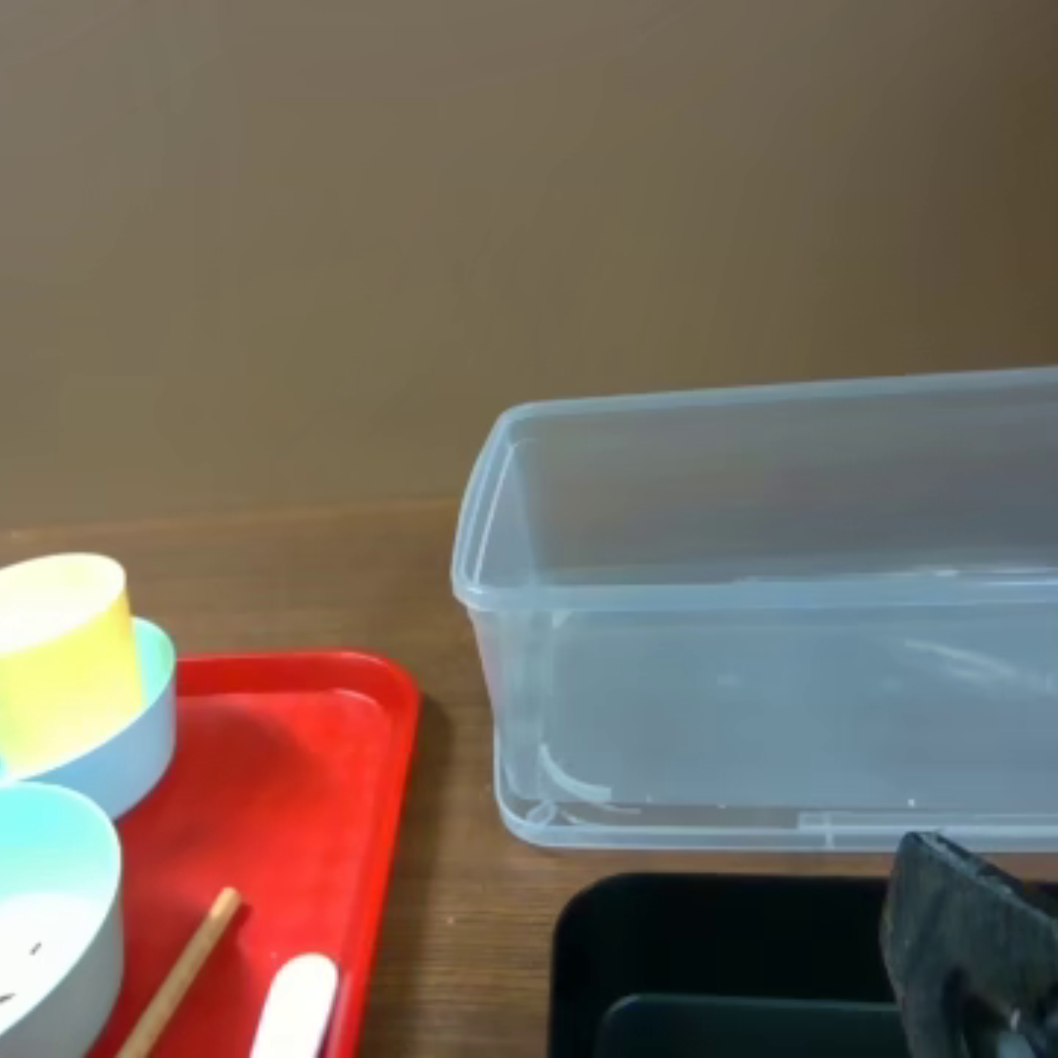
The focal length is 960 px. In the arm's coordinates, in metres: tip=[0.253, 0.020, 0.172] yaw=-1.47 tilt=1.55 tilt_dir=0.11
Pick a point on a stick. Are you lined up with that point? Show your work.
Stick: pixel (157, 1015)
Where the gripper would land if it went straight down: below the picture
Error right in the picture ≈ -0.106 m
Error up in the picture ≈ 0.125 m
Picture right, in the arm's axes = (cos(yaw), sin(yaw)) = (cos(-1.47), sin(-1.47)) = (0.101, -0.995)
Picture up, in the arm's axes = (-sin(yaw), cos(yaw)) = (0.995, 0.101)
Move = error right × picture right + error up × picture up = -0.106 × (0.101, -0.995) + 0.125 × (0.995, 0.101) = (0.114, 0.118) m
Target = tip + move = (0.253, 0.020) + (0.114, 0.118) = (0.367, 0.138) m
Length of the move = √(0.114² + 0.118²) = 0.164 m
Lined up (within 0.02 m)? 0.164 ≥ 0.02, so no
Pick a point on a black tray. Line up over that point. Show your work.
Black tray: pixel (712, 965)
Where the gripper would land if it went straight down: below the picture
Error right in the picture ≈ 0.061 m
Error up in the picture ≈ 0.122 m
Picture right, in the arm's axes = (cos(yaw), sin(yaw)) = (cos(-1.47), sin(-1.47)) = (0.101, -0.995)
Picture up, in the arm's axes = (-sin(yaw), cos(yaw)) = (0.995, 0.101)
Move = error right × picture right + error up × picture up = 0.061 × (0.101, -0.995) + 0.122 × (0.995, 0.101) = (0.128, -0.048) m
Target = tip + move = (0.253, 0.020) + (0.128, -0.048) = (0.381, -0.028) m
Length of the move = √(0.128² + (-0.048)²) = 0.137 m
Lined up already (within 0.02 m)? 0.137 ≥ 0.02, so no
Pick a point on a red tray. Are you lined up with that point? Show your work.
Red tray: pixel (268, 812)
Where the gripper would land if it went straight down: below the picture
Error right in the picture ≈ -0.087 m
Error up in the picture ≈ 0.219 m
Picture right, in the arm's axes = (cos(yaw), sin(yaw)) = (cos(-1.47), sin(-1.47)) = (0.101, -0.995)
Picture up, in the arm's axes = (-sin(yaw), cos(yaw)) = (0.995, 0.101)
Move = error right × picture right + error up × picture up = -0.087 × (0.101, -0.995) + 0.219 × (0.995, 0.101) = (0.209, 0.109) m
Target = tip + move = (0.253, 0.020) + (0.209, 0.109) = (0.462, 0.129) m
Length of the move = √(0.209² + 0.109²) = 0.236 m
Lined up (within 0.02 m)? 0.236 ≥ 0.02, so no
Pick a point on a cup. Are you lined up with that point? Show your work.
Cup: pixel (33, 630)
Where the gripper would land if it went straight down: below the picture
Error right in the picture ≈ -0.161 m
Error up in the picture ≈ 0.230 m
Picture right, in the arm's axes = (cos(yaw), sin(yaw)) = (cos(-1.47), sin(-1.47)) = (0.101, -0.995)
Picture up, in the arm's axes = (-sin(yaw), cos(yaw)) = (0.995, 0.101)
Move = error right × picture right + error up × picture up = -0.161 × (0.101, -0.995) + 0.230 × (0.995, 0.101) = (0.213, 0.183) m
Target = tip + move = (0.253, 0.020) + (0.213, 0.183) = (0.466, 0.203) m
Length of the move = √(0.213² + 0.183²) = 0.281 m
Lined up (within 0.02 m)? 0.281 ≥ 0.02, so no
